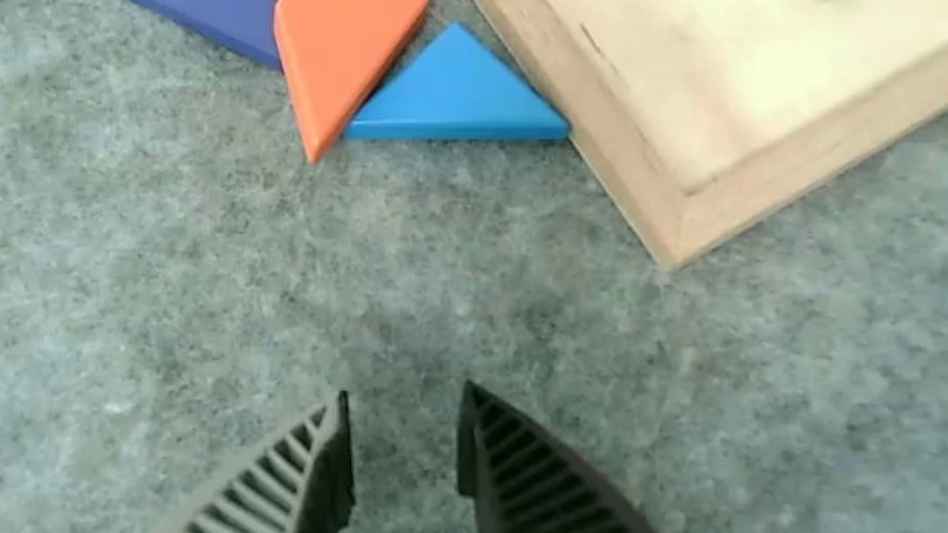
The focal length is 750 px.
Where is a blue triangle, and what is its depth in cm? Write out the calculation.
Position in the image: (454, 95)
Edge pixels: (456, 137), (457, 23)
Size in pixels = √((457 − 456)² + (137 − 23)²) = 114 px
Physical size ≈ 2.5 cm
Depth = focal length × physical size / size in pixels = 750 × 2.5 / 114 = 16.4 cm
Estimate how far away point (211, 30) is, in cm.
16.4
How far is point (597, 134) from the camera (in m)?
0.157
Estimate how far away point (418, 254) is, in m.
0.157
